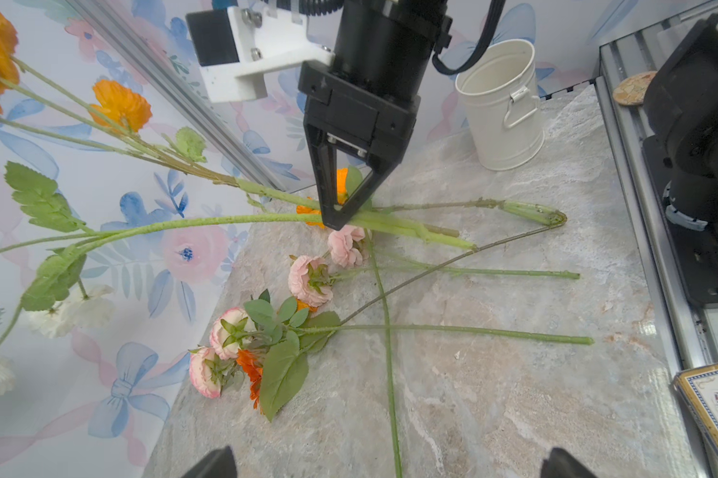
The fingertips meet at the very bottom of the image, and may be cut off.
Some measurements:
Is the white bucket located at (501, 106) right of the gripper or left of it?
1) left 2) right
2)
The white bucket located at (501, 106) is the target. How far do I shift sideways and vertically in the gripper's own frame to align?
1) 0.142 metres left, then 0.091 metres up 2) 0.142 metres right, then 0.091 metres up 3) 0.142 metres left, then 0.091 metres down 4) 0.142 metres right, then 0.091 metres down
2)
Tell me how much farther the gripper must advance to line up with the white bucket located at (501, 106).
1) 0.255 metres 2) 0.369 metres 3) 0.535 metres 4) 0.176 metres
2)
